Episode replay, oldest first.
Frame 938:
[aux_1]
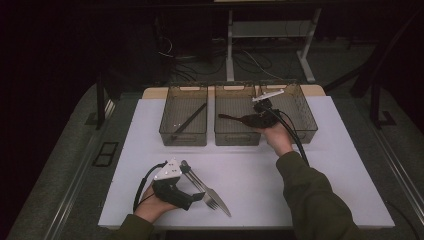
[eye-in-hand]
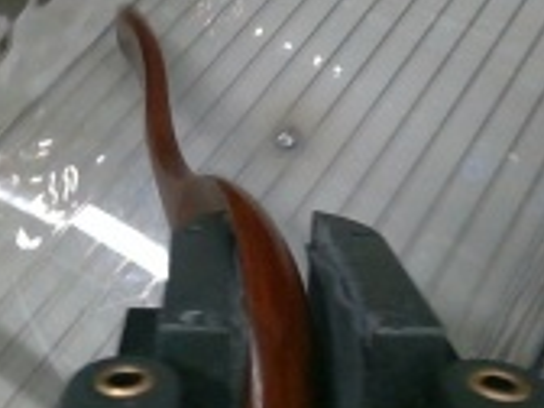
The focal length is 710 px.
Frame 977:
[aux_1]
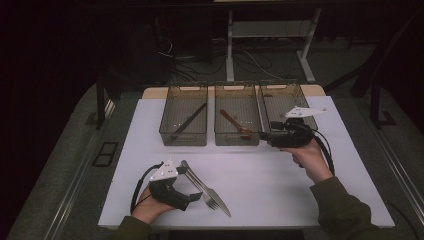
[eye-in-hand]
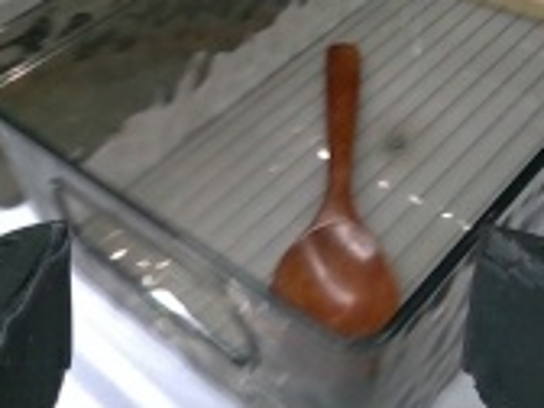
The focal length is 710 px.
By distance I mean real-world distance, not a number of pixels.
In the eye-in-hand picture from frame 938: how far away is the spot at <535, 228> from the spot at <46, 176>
13.8 centimeters
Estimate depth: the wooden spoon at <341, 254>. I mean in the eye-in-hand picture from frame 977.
23.9 centimeters
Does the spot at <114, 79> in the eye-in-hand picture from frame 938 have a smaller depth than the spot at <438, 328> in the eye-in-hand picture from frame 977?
no
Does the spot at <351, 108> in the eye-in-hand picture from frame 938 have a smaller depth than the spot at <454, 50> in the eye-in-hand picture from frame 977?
yes
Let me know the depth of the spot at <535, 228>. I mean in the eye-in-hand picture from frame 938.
19.8 centimeters
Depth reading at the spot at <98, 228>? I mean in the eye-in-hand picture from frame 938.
19.4 centimeters
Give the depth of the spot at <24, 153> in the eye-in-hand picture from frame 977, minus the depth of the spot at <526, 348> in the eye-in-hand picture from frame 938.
3.7 centimeters
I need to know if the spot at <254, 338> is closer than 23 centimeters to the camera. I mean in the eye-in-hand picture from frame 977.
yes
